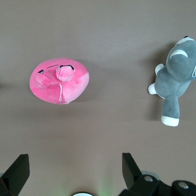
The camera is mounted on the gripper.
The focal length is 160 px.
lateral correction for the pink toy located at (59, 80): left
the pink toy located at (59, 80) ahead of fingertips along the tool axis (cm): 28.1
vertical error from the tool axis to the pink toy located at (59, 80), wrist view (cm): 7.7 up
